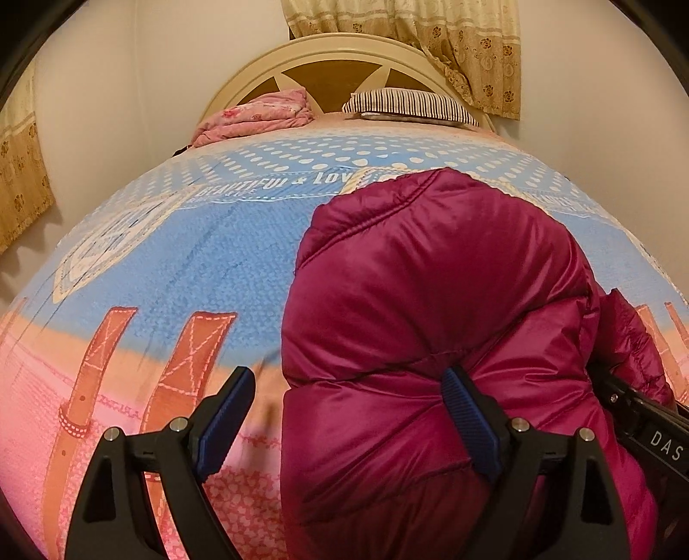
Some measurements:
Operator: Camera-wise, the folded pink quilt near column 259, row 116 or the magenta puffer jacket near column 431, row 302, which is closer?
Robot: magenta puffer jacket
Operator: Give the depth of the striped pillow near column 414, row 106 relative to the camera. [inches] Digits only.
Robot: 38.1
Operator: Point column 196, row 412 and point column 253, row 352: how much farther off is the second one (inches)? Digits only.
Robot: 3.7
